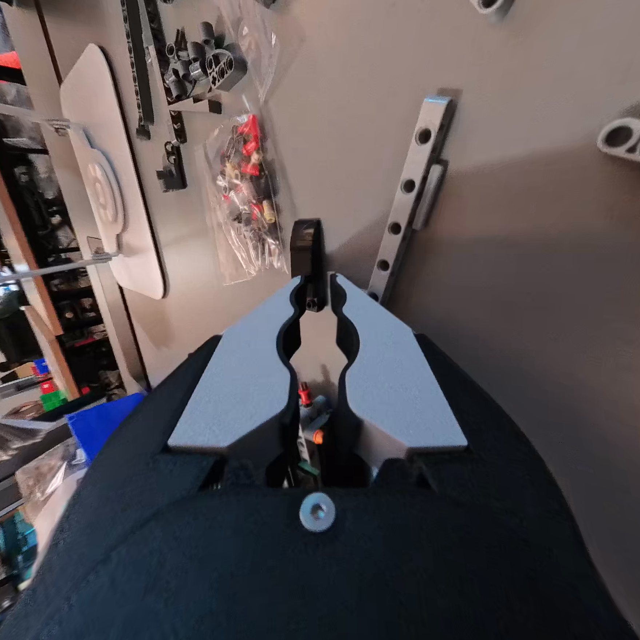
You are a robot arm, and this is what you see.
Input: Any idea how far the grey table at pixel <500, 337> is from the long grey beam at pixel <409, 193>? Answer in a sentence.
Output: The distance separating the grey table at pixel <500, 337> and the long grey beam at pixel <409, 193> is roughly 6.4 cm.
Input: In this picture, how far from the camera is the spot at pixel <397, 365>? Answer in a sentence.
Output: The estimated depth of the spot at pixel <397, 365> from the camera is 8.4 cm.
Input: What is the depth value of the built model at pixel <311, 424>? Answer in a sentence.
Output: The camera is separated from the built model at pixel <311, 424> by 17.5 cm.
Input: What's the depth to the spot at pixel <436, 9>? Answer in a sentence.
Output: The range from the camera to the spot at pixel <436, 9> is 8.9 cm.
